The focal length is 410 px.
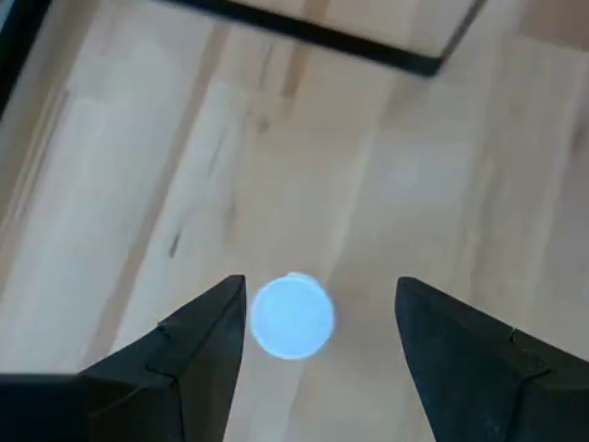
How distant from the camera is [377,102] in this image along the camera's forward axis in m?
0.202

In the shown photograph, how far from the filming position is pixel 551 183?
19.3 cm

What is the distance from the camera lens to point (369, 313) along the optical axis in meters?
0.186

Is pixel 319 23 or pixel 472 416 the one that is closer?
pixel 472 416

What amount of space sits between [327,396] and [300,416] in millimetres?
15

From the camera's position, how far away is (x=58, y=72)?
20.9 cm

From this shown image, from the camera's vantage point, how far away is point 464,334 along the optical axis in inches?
2.90

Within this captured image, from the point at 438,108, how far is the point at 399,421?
14.8cm

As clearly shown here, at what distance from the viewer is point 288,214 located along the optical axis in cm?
19.4

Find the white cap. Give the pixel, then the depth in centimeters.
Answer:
[291, 317], 12.6 centimeters

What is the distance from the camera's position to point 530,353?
0.216 ft

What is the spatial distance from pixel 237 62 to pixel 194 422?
0.601 ft

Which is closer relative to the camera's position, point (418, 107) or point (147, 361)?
point (147, 361)

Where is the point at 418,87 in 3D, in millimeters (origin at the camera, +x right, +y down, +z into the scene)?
(62, -66, 203)

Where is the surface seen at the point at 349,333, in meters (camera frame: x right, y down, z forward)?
(0.025, 0.051, 0.185)

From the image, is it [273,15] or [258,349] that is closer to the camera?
[258,349]

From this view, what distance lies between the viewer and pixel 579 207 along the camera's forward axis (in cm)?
19.1
